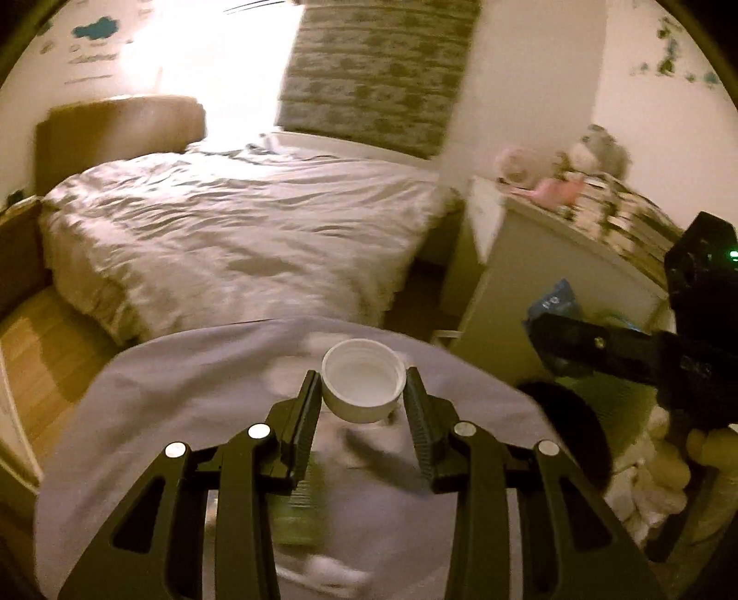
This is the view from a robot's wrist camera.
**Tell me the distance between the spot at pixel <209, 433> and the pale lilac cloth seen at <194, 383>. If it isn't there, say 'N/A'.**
I'd say 5.7cm.

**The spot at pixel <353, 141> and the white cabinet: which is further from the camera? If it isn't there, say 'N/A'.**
The spot at pixel <353, 141>, it's more distant.

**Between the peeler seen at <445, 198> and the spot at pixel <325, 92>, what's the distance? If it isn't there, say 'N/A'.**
N/A

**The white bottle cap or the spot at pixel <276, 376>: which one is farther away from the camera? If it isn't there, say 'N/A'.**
the spot at pixel <276, 376>

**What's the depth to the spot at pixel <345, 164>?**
Somewhere near 160.7cm.

